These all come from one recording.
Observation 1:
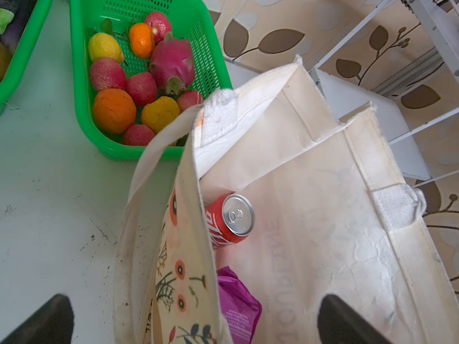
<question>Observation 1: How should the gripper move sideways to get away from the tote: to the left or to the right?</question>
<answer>left</answer>
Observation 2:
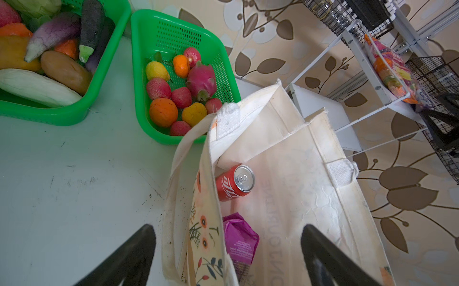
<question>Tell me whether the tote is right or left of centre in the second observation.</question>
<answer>right</answer>
